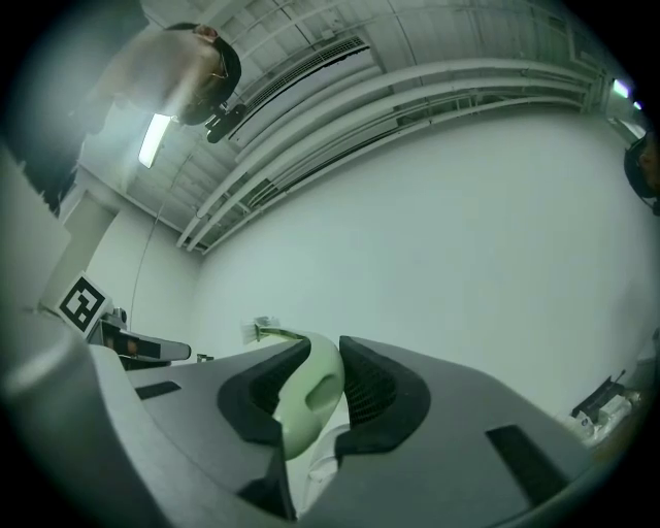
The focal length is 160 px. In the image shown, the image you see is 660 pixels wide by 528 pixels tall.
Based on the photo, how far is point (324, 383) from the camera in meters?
0.086

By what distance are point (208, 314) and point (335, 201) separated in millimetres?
1752

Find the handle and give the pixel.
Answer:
(308,397)

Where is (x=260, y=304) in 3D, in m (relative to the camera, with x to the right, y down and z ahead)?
(-0.478, 0.313, 1.036)

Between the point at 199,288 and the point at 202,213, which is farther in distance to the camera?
the point at 199,288

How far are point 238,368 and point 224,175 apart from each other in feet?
6.859

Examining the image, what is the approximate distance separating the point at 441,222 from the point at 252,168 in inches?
58.33

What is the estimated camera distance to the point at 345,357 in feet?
0.318

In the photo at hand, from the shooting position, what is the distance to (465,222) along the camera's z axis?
0.558 meters

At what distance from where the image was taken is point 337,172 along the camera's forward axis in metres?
1.208

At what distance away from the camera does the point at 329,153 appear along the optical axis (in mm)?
1159

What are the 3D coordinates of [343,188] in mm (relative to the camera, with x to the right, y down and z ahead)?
(123, -539, 1083)

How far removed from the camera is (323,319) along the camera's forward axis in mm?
747

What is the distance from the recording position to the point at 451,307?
48.0cm

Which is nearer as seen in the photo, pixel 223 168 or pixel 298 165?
pixel 298 165

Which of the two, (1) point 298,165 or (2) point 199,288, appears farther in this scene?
(2) point 199,288

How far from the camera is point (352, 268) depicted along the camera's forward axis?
78.1 cm

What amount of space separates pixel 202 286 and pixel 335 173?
222.9 cm
